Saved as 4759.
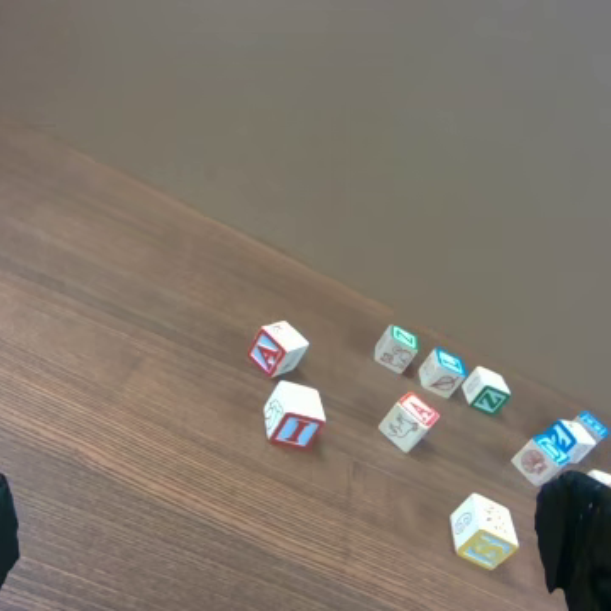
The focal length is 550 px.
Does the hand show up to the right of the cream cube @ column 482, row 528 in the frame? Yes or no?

no

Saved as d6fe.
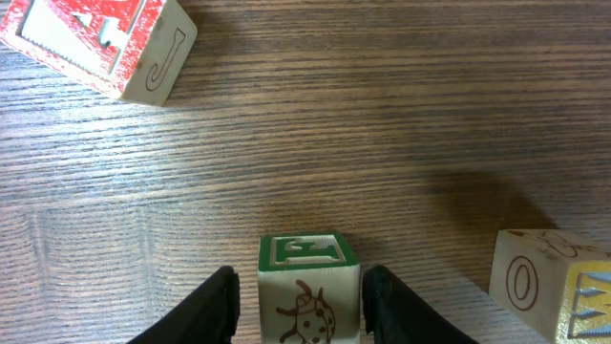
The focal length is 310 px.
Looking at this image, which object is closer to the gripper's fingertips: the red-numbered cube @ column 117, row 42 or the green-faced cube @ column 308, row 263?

green-faced cube

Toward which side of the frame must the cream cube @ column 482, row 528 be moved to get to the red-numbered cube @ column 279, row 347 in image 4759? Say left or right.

left

